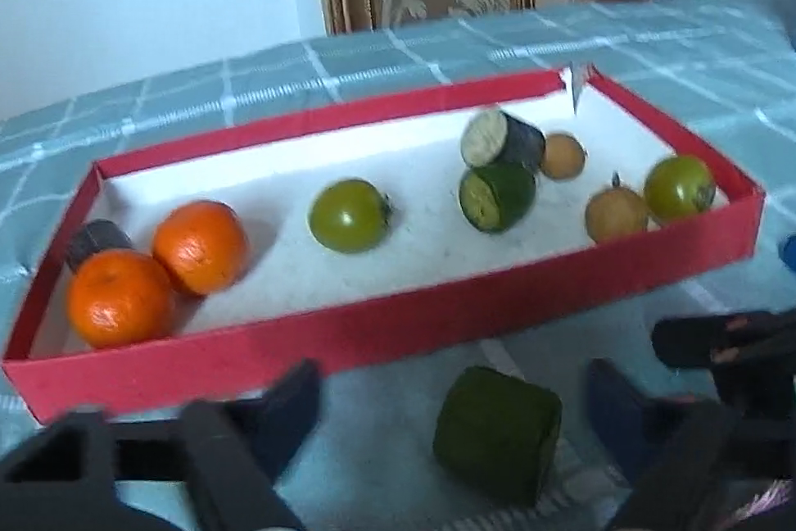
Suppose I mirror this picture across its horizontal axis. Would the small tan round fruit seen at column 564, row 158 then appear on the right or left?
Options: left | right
right
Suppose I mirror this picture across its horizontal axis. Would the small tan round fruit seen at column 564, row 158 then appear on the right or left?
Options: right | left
right
